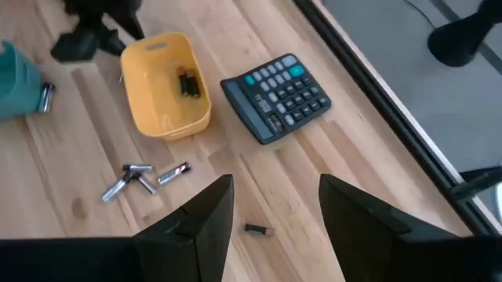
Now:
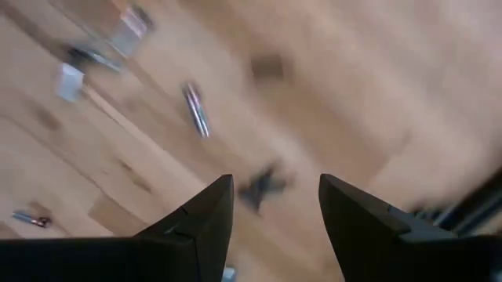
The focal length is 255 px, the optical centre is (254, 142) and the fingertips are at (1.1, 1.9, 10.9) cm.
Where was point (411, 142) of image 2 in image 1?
out of view
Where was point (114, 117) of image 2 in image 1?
[130, 224]
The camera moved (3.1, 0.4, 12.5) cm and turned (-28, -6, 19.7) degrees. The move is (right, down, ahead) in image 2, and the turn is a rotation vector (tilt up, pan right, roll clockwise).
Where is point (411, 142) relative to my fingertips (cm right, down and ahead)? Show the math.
Match in image 1: out of view, so can't triangulate
Depth ≈ 25.3 cm
Right of the camera = (x − centre x) × depth ÷ focal length = (411 − 254) × 25.3 ÷ 255 = 15.6 cm
Down from the camera = (y − centre y) × depth ÷ focal length = (142 − 142) × 25.3 ÷ 255 = 0.0 cm
From the fingertips = (right, down, depth) − fingertips = (15.6, 0.0, 25.3) − (1.1, 1.9, 10.9) = (14.5, -1.9, 14.4) cm
If I closed now, would that point be between the fingertips? no
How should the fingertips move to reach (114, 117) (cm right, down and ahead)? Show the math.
Match in image 1: (130, 224)
Lens distortion: small
With the camera's turn undone = (130, 224) rotated by (28, 6, -19.7) degrees = (179, 127)
Parallax in x = 179 − 114 = 65 px
Pixels from centre = 179 − 254 = -75 px
Depth = (focal length × move right − pixels from centre × move ahead) ÷ parallax = (255 × 3.1 − (-75) × 12.5) ÷ 65 = (790.5 − (-937.5)) ÷ 65 = 1728 ÷ 65 = 26.6 cm
Right of the camera = (x − centre x) × depth ÷ focal length = (114 − 254) × 26.6 ÷ 255 = -14.6 cm
Down from the camera = (y − centre y) × depth ÷ focal length = (117 − 142) × 26.6 ÷ 255 = -2.6 cm
From the fingertips = (right, down, depth) − fingertips = (-14.6, -2.6, 26.6) − (1.1, 1.9, 10.9) = (-15.7, -4.5, 15.7) cm
If I closed now, would that point be between the fingertips? no
